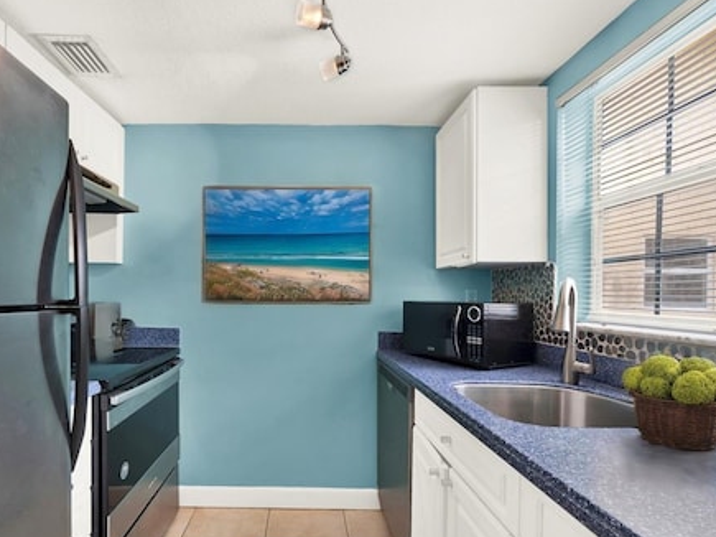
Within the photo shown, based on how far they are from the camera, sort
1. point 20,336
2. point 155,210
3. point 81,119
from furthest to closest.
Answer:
point 155,210, point 81,119, point 20,336

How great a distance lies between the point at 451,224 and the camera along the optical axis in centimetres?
244

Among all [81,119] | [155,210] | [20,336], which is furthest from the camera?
[155,210]

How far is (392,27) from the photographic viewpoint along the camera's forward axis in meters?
1.70

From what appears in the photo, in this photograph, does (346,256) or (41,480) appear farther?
(346,256)

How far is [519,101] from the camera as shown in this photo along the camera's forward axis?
219cm

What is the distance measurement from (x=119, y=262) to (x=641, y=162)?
257 cm

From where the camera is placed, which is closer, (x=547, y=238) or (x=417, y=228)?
(x=547, y=238)

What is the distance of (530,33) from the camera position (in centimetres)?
181

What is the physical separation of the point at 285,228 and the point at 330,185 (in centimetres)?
38

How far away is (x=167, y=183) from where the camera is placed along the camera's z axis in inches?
98.4

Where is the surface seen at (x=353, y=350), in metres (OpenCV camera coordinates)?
(-0.05, 0.50, 2.61)

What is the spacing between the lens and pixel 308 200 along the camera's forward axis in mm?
2579

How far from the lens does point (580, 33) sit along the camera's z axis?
6.06ft

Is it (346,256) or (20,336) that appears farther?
(346,256)

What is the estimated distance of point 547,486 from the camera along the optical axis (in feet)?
2.87

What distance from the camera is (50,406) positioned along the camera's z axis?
0.78 m

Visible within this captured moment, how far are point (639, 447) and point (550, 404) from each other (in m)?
0.69

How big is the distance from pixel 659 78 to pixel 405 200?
131 centimetres

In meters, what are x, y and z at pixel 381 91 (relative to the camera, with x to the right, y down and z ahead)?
(0.10, -0.90, 2.23)

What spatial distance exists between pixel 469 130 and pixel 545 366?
1.19 meters

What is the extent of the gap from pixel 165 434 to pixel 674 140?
2.51m

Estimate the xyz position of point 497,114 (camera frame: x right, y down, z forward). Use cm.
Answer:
(65, -74, 217)
